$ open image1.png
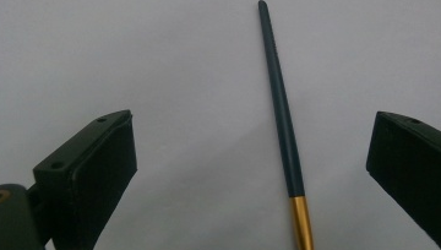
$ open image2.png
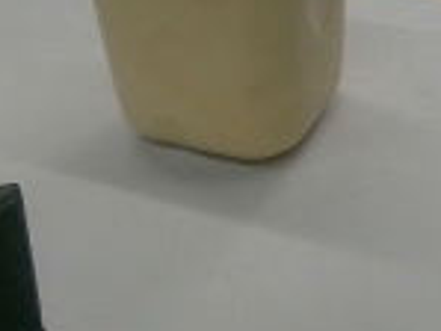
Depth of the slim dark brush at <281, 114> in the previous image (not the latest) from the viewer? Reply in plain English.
Roughly 13.8 cm.

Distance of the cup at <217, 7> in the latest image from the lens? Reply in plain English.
22.9 cm, roughly.

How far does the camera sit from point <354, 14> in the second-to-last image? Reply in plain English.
About 15.5 cm.

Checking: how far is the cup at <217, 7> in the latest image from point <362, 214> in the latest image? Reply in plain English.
Roughly 9.2 cm.

